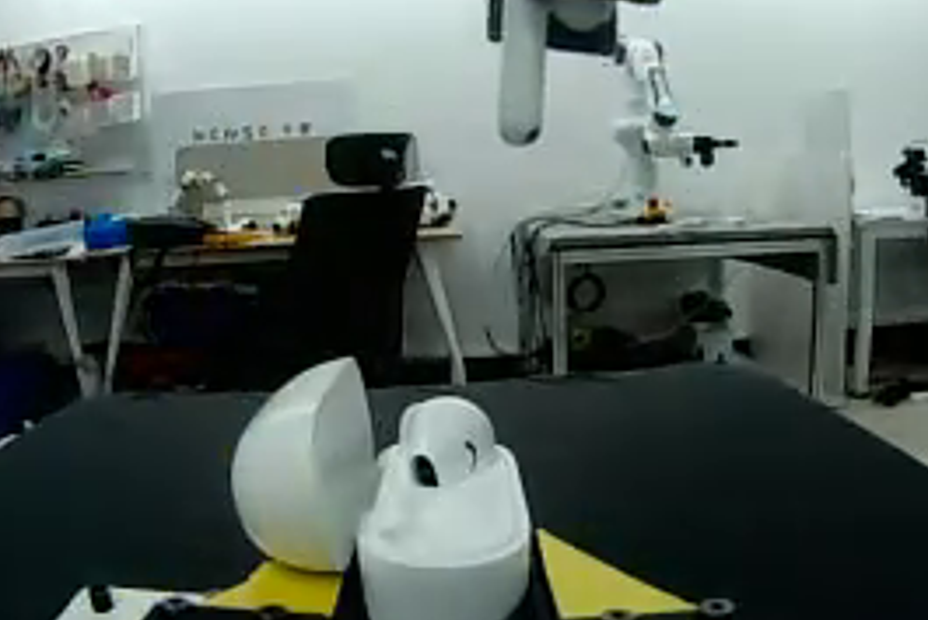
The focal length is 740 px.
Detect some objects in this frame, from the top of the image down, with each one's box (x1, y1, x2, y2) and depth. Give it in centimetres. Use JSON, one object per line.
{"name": "black office chair", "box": [259, 133, 424, 385], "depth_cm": 207.4}
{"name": "white desk", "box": [532, 221, 840, 396], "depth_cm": 228.3}
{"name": "white earbud", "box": [396, 396, 497, 487], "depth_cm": 12.2}

